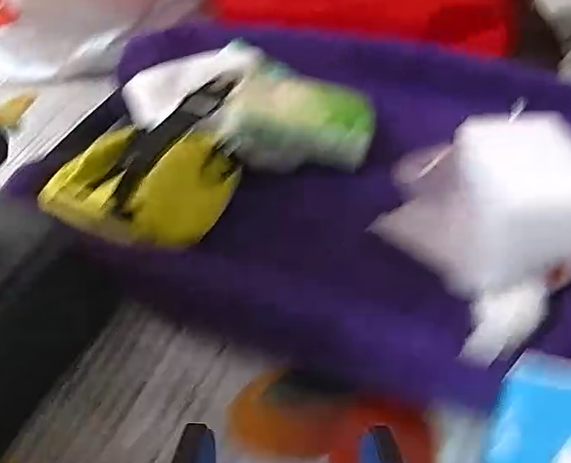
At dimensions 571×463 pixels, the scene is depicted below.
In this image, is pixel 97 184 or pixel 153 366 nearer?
pixel 153 366

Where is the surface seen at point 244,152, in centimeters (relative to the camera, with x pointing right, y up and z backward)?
(-2.1, 4.1, -26.6)

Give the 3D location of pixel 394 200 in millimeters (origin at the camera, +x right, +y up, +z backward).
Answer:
(55, 16, -261)

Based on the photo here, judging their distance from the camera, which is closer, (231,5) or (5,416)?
(5,416)

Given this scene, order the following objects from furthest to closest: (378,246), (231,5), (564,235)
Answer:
(231,5), (378,246), (564,235)

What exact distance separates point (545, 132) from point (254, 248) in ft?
0.49

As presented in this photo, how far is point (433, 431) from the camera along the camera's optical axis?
0.18 metres

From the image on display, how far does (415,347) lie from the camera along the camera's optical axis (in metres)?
0.17

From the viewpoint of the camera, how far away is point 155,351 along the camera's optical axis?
0.23 m

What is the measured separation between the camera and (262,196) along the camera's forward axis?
0.28 metres

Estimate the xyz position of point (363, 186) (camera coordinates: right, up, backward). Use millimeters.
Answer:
(41, 24, -271)

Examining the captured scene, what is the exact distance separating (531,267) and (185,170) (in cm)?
15.8

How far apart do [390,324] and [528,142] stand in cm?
10.7

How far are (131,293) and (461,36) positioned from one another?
258mm

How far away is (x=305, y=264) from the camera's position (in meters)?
0.24

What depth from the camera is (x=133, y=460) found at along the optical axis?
193 millimetres

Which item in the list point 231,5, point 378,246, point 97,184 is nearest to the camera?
point 378,246

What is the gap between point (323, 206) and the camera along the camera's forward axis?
0.27 m

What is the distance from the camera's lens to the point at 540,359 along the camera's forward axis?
188 mm

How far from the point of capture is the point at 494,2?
0.29 m

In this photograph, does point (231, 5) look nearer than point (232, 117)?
No

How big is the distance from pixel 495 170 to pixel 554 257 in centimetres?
4.4
